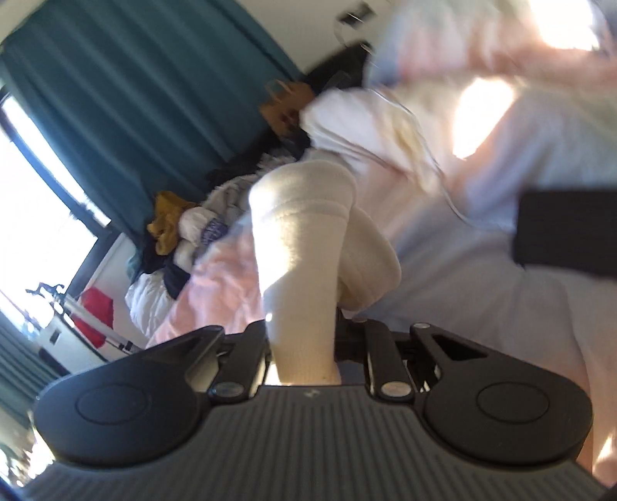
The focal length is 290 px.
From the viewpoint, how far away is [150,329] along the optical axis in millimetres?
993

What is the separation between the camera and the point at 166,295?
3.425 ft

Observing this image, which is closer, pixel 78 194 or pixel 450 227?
pixel 450 227

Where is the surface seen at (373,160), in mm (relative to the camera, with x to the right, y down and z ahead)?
(91, -124, 426)

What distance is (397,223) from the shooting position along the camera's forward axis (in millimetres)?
309

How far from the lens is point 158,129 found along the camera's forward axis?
1.363m

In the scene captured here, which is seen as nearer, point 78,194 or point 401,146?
point 401,146

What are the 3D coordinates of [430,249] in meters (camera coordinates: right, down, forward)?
(0.116, 0.009, 0.270)

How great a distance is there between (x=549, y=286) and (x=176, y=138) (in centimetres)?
170.3

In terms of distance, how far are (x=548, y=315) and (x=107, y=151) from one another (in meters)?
1.711

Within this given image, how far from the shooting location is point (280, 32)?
150.8 centimetres

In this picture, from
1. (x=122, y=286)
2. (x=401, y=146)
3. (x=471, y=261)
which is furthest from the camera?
(x=122, y=286)

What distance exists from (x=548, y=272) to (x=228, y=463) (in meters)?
0.246

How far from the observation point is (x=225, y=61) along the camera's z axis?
1485 mm

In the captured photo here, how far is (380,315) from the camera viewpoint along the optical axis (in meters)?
0.256

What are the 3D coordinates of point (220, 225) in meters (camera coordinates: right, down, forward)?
(-0.365, -0.063, 1.080)

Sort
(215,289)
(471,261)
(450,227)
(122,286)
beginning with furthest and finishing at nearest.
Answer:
1. (122,286)
2. (215,289)
3. (450,227)
4. (471,261)

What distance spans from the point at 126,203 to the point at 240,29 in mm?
1328

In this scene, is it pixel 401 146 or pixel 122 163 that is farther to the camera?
pixel 122 163

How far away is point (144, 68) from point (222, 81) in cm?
50.7

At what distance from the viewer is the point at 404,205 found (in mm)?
327

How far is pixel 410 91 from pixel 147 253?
4.189 ft

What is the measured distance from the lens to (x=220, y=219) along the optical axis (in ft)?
3.591
